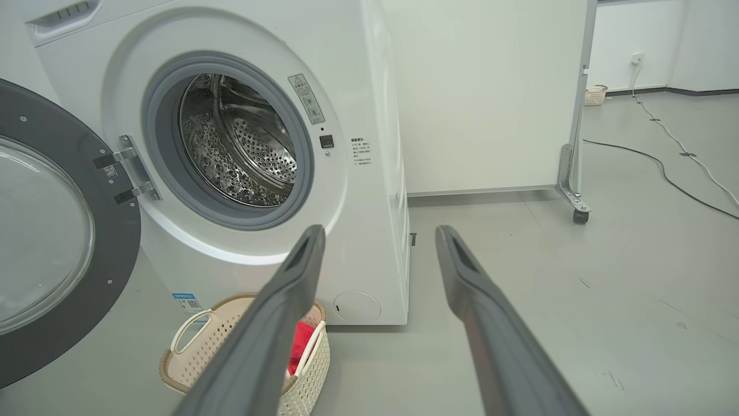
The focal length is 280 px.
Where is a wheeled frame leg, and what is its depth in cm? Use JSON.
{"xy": [581, 214], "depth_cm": 95.7}
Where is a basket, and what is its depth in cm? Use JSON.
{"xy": [183, 363], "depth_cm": 57.4}
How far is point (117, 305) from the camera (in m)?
0.994
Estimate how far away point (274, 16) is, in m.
0.384
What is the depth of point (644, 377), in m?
0.506
